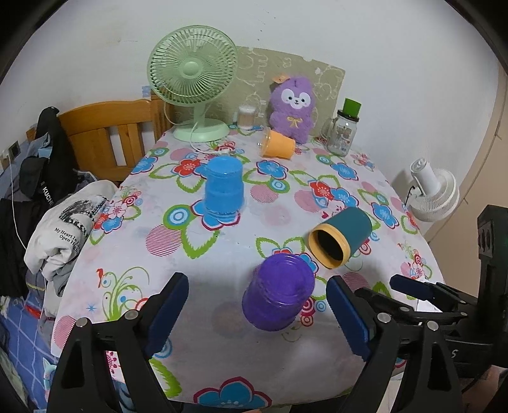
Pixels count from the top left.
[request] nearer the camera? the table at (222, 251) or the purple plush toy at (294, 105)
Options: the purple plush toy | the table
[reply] the table
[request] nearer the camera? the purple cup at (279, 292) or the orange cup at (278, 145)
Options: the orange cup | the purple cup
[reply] the purple cup
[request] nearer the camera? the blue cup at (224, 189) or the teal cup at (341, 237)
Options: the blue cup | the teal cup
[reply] the teal cup
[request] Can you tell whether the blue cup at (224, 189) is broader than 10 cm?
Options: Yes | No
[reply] No
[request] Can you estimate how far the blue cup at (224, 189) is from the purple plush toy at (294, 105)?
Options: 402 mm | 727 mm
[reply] 402 mm
